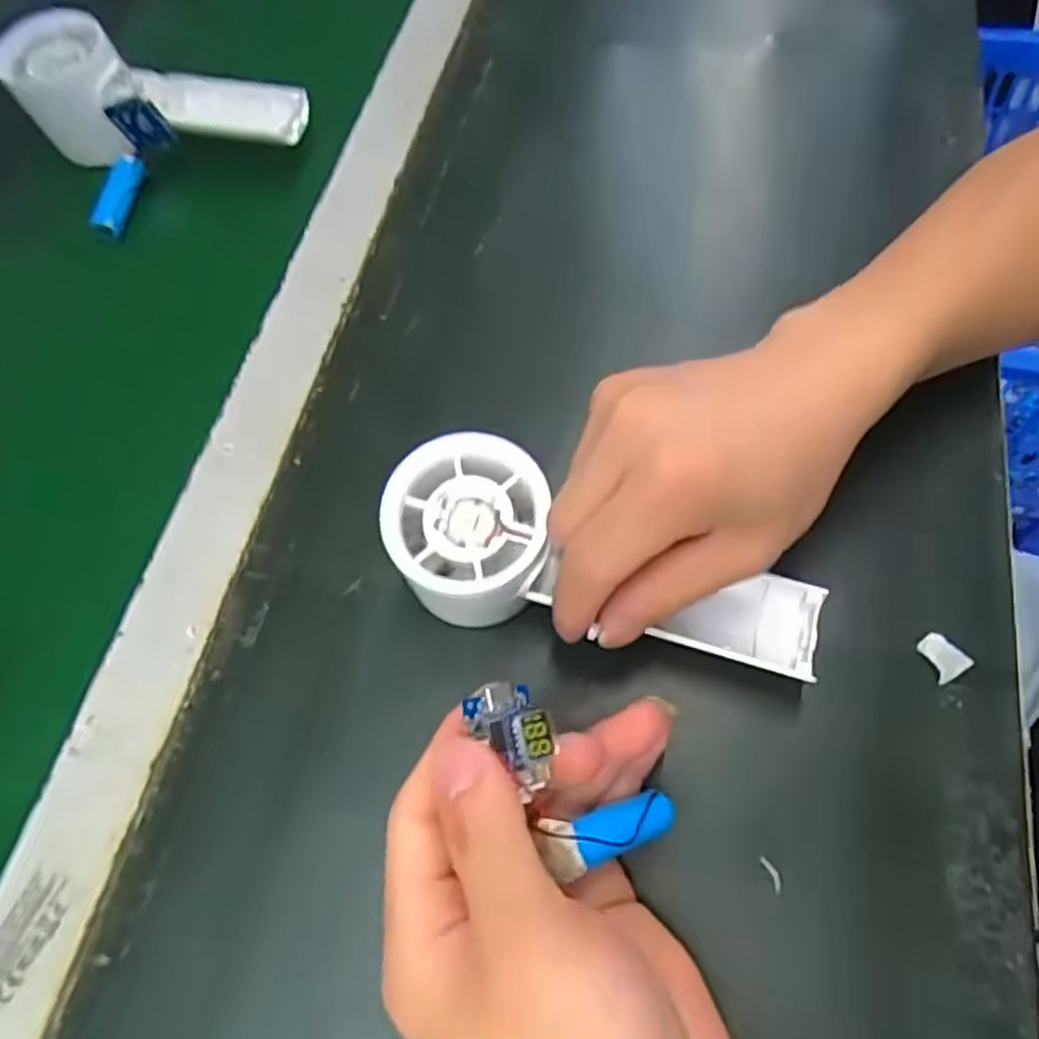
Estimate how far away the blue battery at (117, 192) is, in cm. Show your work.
Opposite edges: (136, 155), (103, 234)
Real size ≈ 4.5 cm
Apparent size = √((136 − 103)² + (234 − 155)²) = 86 px
Focal length ≈ 750 px
Distance = focal length × real size / apparent size = 750 × 4.5 / 86 = 39.2 cm
